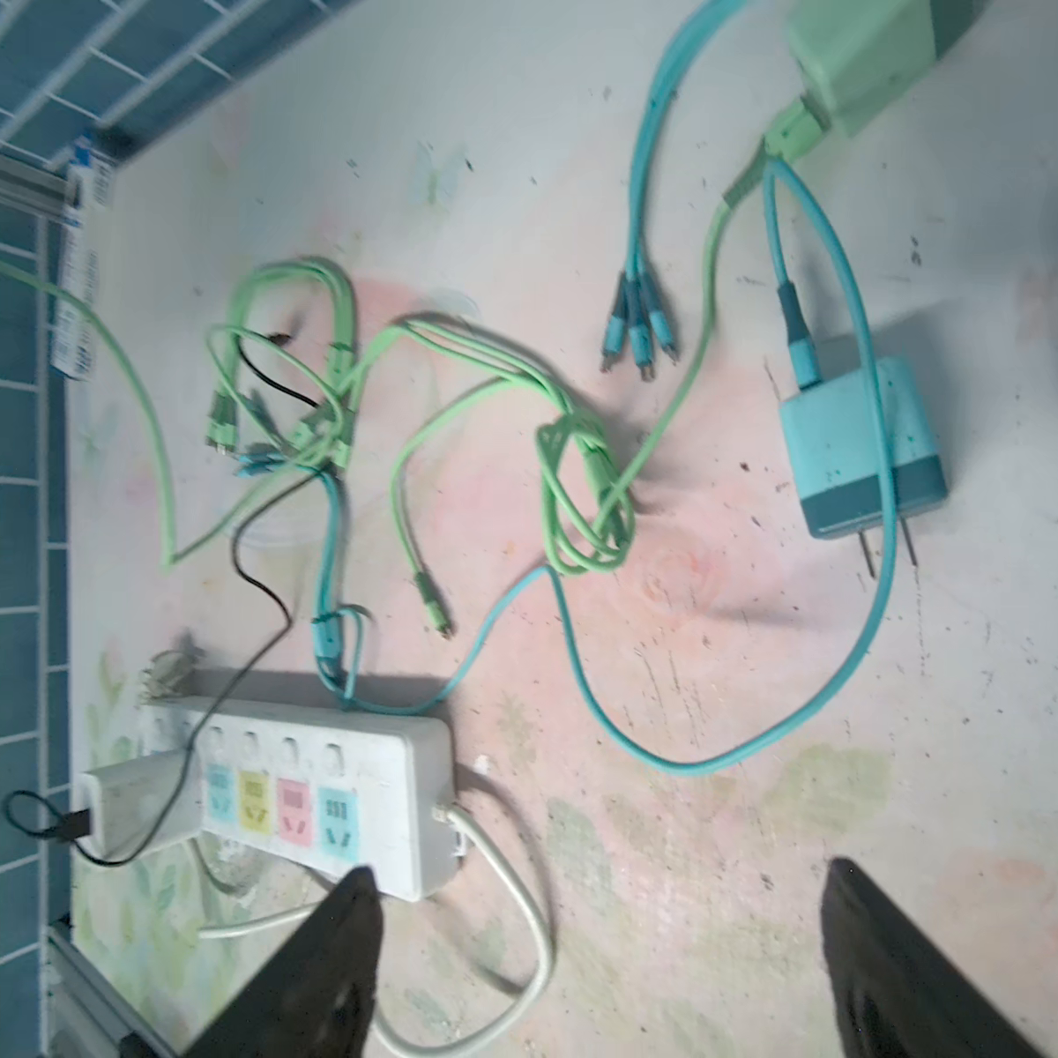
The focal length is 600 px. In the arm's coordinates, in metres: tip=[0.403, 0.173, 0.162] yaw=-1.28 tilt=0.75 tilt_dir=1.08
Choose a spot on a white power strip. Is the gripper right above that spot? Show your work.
White power strip: at (322, 784)
Spot straight below the gripper: (766, 746)
Gap right in the image: about -0.253 m
Gap up in the image: about -0.062 m
Image right, in the arm's axes = (cos(yaw), sin(yaw)) = (cos(-1.28), sin(-1.28)) = (0.287, -0.958)
Image up, in the arm's axes = (-sin(yaw), cos(yaw)) = (0.958, 0.287)
Move = gap right * image right + gap up * image up = -0.253 * (0.287, -0.958) + (-0.062) * (0.958, 0.287) = (-0.132, 0.225) m
Target = tip + move = (0.403, 0.173) + (-0.132, 0.225) = (0.271, 0.398) m
Length of the move = sqrt((-0.132)^2 + 0.225^2) = 0.261 m
Lined up (within 0.02 m)? 0.261 >= 0.02, so no
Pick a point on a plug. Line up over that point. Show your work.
Plug: at (838, 465)
Spot straight below the gripper: (766, 746)
Gap right in the image: about 0.016 m
Gap up in the image: about 0.079 m
Image right, in the arm's axes = (cos(yaw), sin(yaw)) = (cos(-1.28), sin(-1.28)) = (0.287, -0.958)
Image up, in the arm's axes = (-sin(yaw), cos(yaw)) = (0.958, 0.287)
Move = gap right * image right + gap up * image up = 0.016 * (0.287, -0.958) + 0.079 * (0.958, 0.287) = (0.080, 0.007) m
Target = tip + move = (0.403, 0.173) + (0.080, 0.007) = (0.483, 0.180) m
Length of the move = sqrt(0.080^2 + 0.007^2) = 0.080 m
Already lined up (within 0.02 m)? 0.080 >= 0.02, so no
